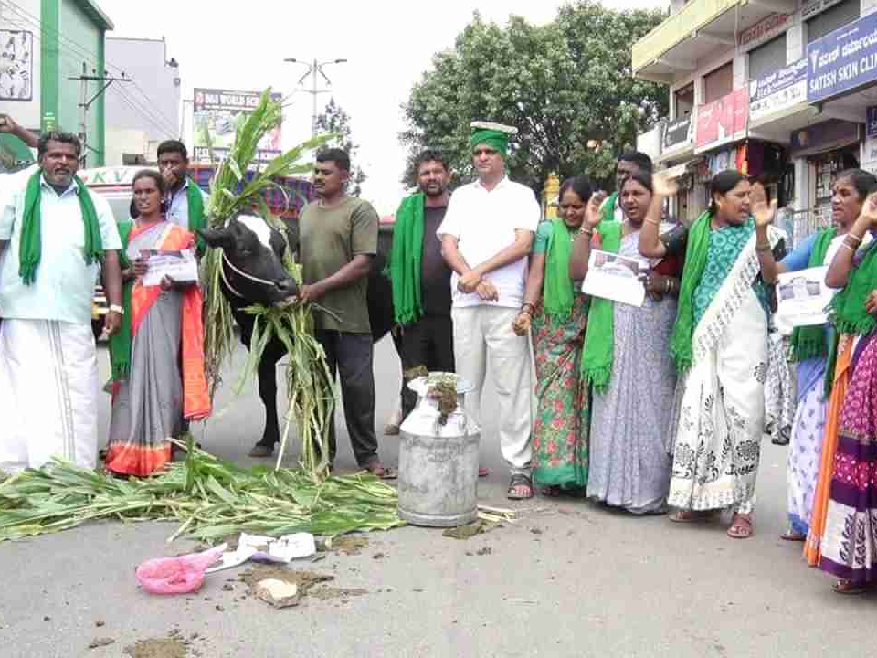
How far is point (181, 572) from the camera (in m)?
3.793
